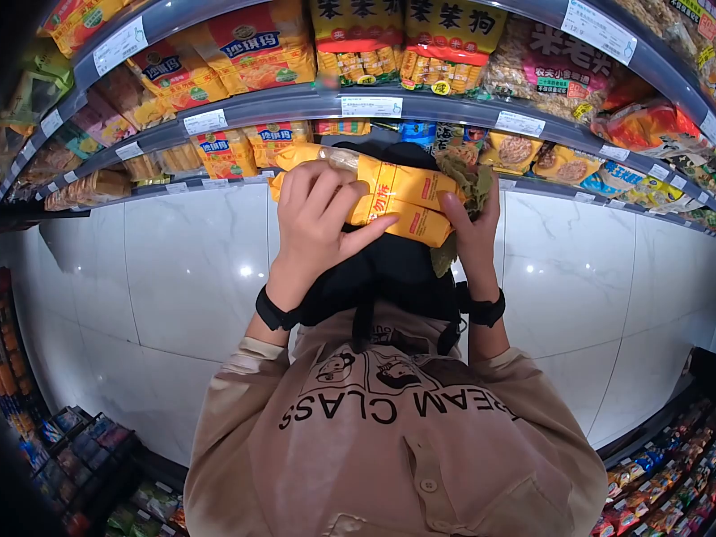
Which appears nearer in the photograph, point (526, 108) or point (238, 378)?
point (238, 378)

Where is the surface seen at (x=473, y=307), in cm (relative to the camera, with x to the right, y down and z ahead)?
(14.3, 5.0, 32.1)

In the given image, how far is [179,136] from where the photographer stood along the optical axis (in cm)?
41.8

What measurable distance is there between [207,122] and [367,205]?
371mm

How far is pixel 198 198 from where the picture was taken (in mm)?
880

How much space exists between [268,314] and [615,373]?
1726 millimetres

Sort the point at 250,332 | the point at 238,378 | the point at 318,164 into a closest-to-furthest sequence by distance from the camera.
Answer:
the point at 318,164 → the point at 238,378 → the point at 250,332

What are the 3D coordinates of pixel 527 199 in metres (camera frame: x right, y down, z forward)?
(0.587, -0.241, 0.809)

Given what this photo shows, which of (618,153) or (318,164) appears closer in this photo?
(318,164)

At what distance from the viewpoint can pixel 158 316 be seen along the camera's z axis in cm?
92.7

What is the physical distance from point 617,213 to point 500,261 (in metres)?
0.691

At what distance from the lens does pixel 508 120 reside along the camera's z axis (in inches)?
14.37

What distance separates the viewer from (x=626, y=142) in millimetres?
256

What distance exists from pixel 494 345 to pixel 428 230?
196mm

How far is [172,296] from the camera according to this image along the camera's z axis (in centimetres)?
91.5

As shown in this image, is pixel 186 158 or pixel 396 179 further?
pixel 186 158

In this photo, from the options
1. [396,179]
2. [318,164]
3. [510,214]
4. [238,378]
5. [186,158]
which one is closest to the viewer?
[318,164]

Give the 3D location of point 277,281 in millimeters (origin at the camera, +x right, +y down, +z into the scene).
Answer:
(-89, 15, 296)

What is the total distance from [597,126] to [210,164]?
0.862 metres

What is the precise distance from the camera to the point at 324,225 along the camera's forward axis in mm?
232

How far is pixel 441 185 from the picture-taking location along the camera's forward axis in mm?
248

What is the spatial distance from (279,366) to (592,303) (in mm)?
1221

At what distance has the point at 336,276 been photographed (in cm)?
47.4
